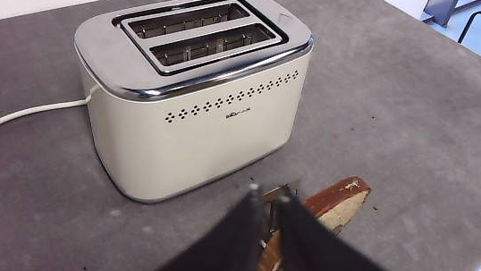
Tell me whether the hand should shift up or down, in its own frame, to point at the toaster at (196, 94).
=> Down.
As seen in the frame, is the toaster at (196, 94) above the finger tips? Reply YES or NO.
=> YES.
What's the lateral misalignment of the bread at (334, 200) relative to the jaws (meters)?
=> Right by 0.060m.
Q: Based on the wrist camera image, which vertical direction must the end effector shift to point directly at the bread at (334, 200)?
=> Down.
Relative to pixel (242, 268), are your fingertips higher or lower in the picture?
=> Higher.
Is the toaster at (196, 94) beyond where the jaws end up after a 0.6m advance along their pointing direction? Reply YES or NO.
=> NO.
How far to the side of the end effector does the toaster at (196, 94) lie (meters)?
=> Left by 0.070m.
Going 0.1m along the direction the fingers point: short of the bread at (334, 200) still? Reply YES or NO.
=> YES.
